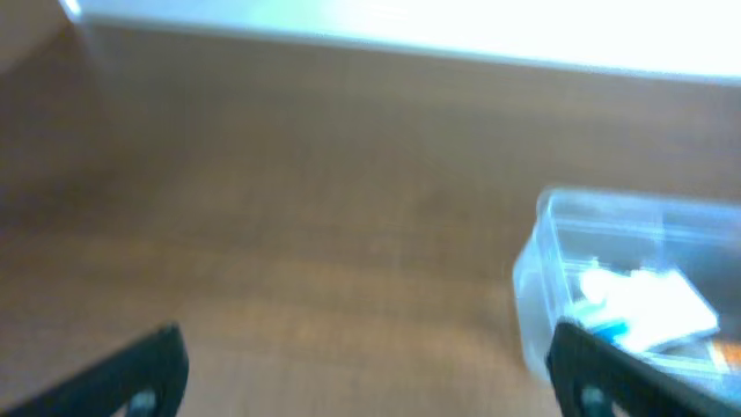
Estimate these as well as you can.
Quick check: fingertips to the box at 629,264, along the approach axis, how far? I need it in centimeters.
22.9 cm
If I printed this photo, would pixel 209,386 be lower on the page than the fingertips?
yes
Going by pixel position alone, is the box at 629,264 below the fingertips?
no
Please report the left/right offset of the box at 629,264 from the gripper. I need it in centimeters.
right: 24.7 cm
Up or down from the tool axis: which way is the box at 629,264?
down
